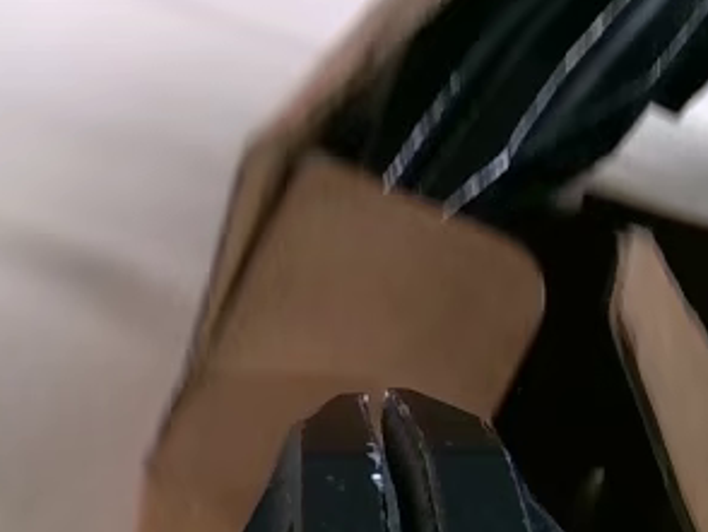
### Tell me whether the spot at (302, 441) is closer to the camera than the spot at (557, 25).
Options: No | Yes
Yes

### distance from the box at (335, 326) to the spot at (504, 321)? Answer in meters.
0.019 m

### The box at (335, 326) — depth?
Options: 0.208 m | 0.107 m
0.107 m

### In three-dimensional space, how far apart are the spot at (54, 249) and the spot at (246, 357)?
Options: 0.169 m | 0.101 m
0.101 m

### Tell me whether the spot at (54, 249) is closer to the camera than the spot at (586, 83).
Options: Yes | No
No

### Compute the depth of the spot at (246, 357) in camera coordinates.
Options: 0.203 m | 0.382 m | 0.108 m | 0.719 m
0.108 m

